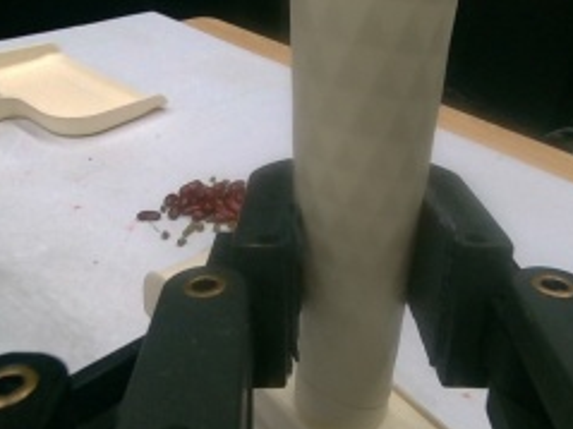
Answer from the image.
Seen from the camera, the spot at pixel (142, 142) lies at a depth of 0.433 m.
The spot at pixel (348, 375) has a depth from the camera of 0.101 m.
In this photo, of the spot at pixel (550, 159) and the spot at pixel (389, 5), the one closer to the camera is the spot at pixel (389, 5).
The spot at pixel (399, 418) lies at a distance from the spot at pixel (171, 207) of about 0.265 m.
